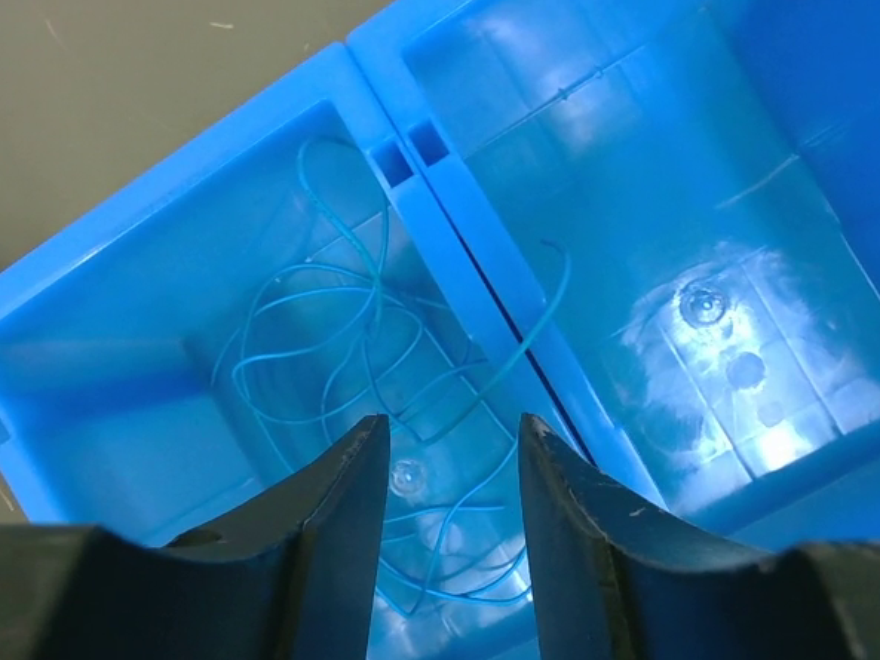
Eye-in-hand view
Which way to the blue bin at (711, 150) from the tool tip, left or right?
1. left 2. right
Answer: 2.
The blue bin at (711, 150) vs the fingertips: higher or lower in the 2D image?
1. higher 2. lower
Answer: 1.
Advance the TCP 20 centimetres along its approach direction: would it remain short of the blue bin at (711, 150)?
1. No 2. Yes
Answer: 1.
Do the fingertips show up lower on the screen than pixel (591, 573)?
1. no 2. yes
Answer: 1.
